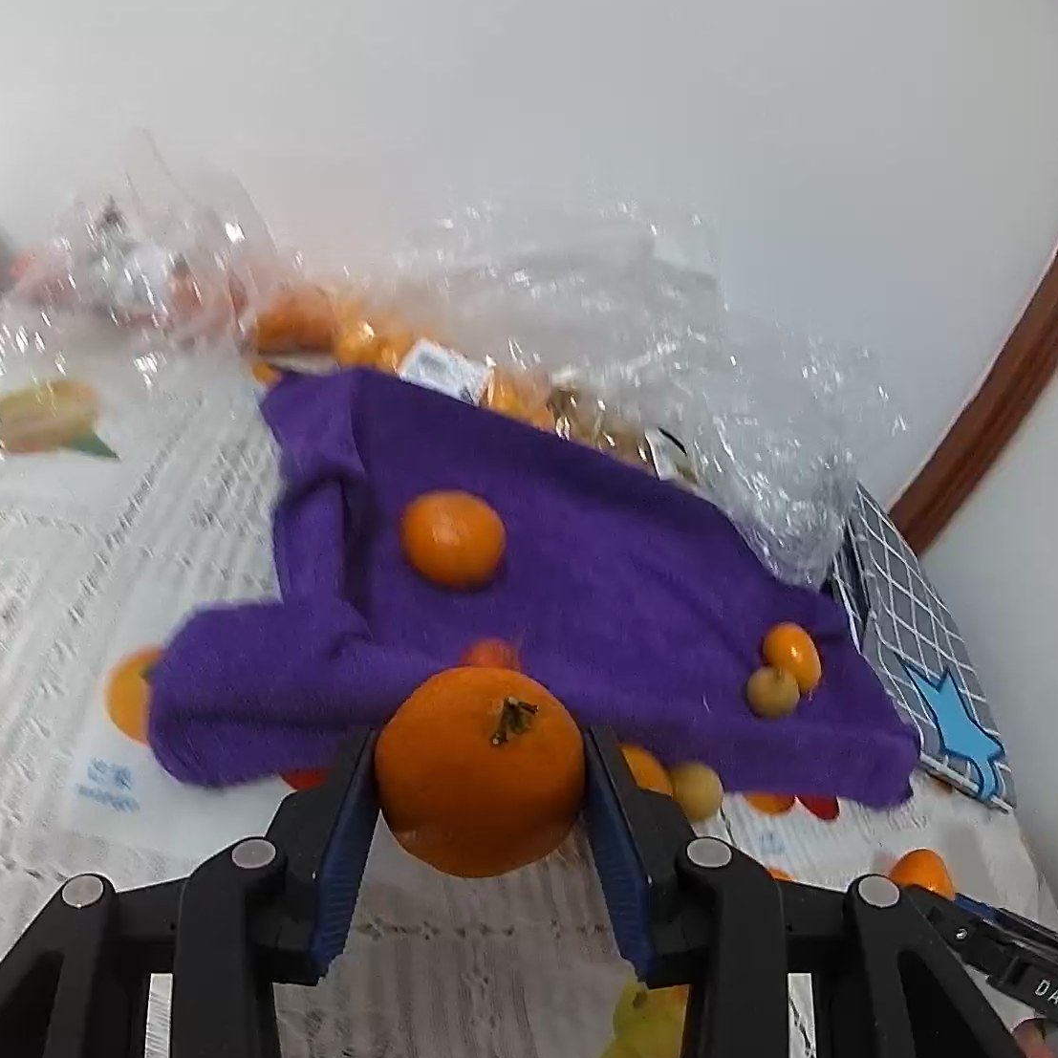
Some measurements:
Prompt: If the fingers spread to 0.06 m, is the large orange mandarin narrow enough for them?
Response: Yep

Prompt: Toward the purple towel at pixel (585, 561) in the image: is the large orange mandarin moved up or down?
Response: Up

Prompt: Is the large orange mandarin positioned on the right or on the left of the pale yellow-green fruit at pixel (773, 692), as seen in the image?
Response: Left

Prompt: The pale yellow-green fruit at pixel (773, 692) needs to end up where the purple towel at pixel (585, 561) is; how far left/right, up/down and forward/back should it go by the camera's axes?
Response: 0.090 m left, 0.066 m up, 0.047 m forward

